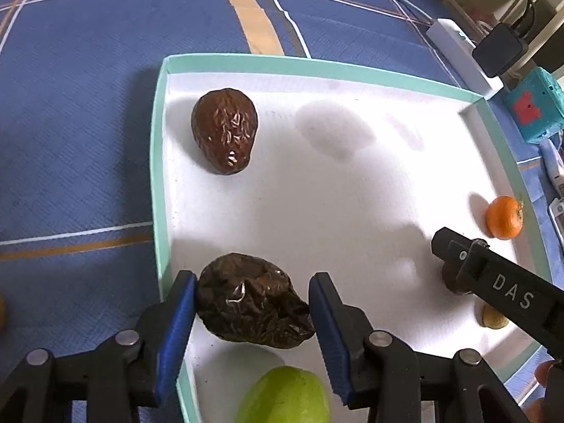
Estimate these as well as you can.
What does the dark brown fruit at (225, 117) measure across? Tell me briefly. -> To grasp the dark brown fruit at (225, 117), the gripper must open about 3.2 cm.
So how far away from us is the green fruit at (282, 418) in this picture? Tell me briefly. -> The estimated depth of the green fruit at (282, 418) from the camera is 9.5 cm.
